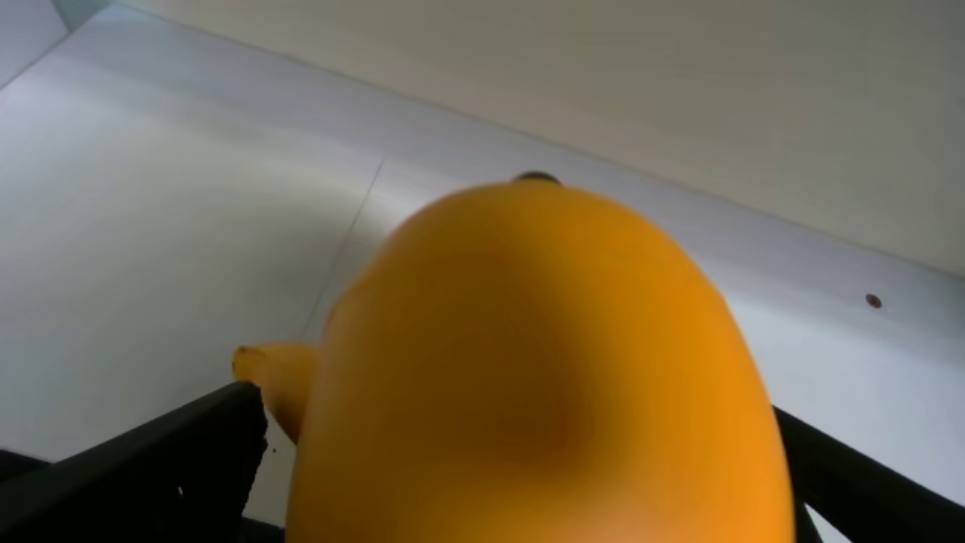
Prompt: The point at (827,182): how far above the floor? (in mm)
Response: Around 28mm

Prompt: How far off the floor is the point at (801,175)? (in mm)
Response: Around 27mm

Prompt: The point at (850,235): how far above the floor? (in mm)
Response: Around 0mm

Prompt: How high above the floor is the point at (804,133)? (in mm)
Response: Around 47mm

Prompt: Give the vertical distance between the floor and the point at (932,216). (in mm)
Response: Around 27mm

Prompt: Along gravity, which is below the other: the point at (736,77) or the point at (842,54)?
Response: The point at (736,77)

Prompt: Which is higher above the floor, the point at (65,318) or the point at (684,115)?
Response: The point at (684,115)

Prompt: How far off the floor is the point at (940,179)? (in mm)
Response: Around 47mm

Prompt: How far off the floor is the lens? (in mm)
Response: Around 170mm

